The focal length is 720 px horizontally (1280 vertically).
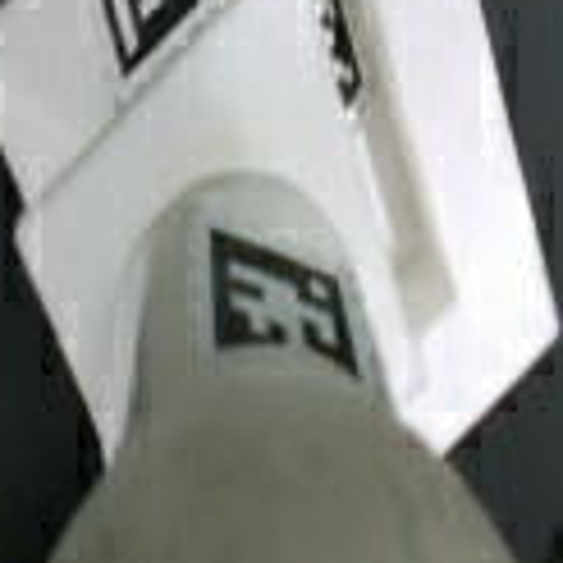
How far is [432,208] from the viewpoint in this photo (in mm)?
179

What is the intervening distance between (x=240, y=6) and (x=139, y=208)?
27 mm

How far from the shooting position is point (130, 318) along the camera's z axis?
0.423 feet

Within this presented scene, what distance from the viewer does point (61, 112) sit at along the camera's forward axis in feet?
0.554

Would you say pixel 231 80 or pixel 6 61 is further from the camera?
pixel 6 61

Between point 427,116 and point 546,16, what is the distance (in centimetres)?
5.4

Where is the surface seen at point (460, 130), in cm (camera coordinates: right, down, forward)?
(4.2, -2.0, 17.4)

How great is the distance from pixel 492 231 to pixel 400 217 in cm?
2.4

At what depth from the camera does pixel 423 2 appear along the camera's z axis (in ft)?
0.544

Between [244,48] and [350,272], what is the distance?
0.098 ft

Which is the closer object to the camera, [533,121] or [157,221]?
[157,221]

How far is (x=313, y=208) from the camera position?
5.17 inches

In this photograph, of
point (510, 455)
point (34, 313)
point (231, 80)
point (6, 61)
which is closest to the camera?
point (231, 80)

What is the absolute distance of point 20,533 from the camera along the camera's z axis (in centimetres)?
21.1

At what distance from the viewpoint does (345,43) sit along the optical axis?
0.182 meters

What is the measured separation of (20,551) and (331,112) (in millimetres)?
134

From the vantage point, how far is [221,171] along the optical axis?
0.129 m

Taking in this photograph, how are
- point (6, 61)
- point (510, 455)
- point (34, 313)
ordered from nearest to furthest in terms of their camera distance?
point (6, 61), point (34, 313), point (510, 455)

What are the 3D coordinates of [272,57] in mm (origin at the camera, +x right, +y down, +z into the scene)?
(-2, -22, 127)

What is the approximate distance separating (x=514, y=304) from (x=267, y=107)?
0.088 m

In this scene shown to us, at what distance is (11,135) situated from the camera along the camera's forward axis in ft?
0.561

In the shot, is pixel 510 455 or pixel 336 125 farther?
pixel 510 455

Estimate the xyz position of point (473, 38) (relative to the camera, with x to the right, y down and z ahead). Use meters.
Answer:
(0.044, -0.032, 0.170)
